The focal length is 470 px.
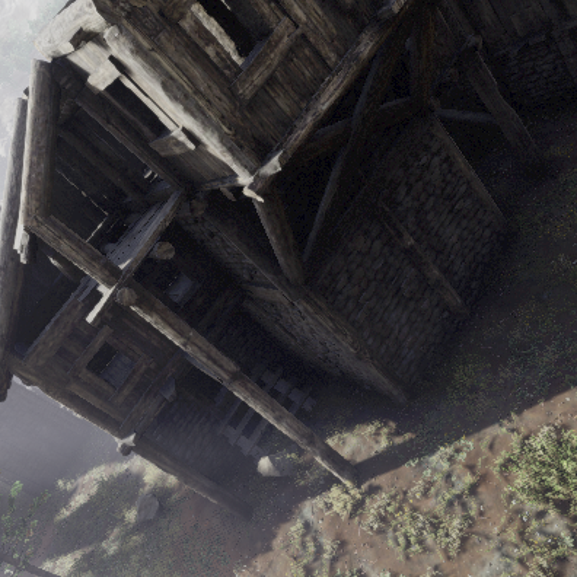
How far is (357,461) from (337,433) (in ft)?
4.03

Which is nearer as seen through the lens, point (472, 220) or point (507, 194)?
point (472, 220)

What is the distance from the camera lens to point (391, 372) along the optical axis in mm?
10957

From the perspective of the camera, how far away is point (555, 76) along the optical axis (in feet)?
50.6

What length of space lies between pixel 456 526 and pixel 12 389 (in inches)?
868

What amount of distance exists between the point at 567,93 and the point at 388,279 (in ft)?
32.0

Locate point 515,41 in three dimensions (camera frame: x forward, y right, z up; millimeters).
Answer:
(15300, 6723, 7319)

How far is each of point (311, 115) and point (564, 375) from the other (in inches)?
270

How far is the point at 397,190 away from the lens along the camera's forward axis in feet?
35.0

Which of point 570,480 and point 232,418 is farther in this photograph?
point 232,418

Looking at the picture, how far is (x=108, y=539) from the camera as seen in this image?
1630 cm

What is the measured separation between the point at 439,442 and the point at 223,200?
6.82 m

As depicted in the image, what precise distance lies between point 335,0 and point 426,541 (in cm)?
936

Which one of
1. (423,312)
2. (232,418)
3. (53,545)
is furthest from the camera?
(53,545)

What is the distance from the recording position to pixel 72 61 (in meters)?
7.02

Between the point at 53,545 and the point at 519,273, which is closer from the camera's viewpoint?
the point at 519,273

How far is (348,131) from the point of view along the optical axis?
8.46m

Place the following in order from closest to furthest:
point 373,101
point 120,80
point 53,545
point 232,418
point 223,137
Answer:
point 223,137 → point 120,80 → point 373,101 → point 232,418 → point 53,545

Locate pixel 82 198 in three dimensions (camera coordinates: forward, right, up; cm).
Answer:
(1389, -623, 264)

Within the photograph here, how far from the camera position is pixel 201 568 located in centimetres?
1224

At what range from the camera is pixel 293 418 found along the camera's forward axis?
9932 millimetres

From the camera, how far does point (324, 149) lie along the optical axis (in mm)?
7978

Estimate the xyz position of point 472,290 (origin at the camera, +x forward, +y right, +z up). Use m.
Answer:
(12.26, 4.63, -0.12)
